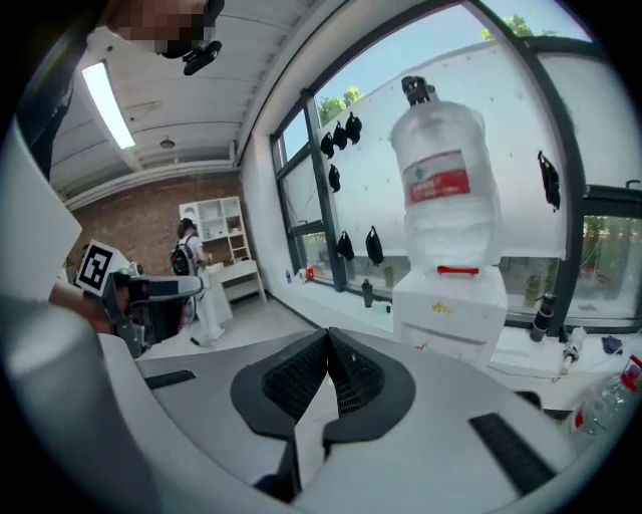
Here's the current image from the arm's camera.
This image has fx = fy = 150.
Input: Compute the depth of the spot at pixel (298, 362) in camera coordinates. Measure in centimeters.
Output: Close to 7.6 centimeters.
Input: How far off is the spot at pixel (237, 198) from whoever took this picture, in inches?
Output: It's about 93.2 inches away.
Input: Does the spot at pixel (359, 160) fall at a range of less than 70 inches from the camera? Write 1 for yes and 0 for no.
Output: 1
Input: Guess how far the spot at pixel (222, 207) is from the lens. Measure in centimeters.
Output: 219.7 centimeters, roughly.
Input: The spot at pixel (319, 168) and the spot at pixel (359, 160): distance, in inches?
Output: Estimated: 16.3 inches.
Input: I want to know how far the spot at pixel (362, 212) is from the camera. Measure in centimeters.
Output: Close to 118.1 centimeters.
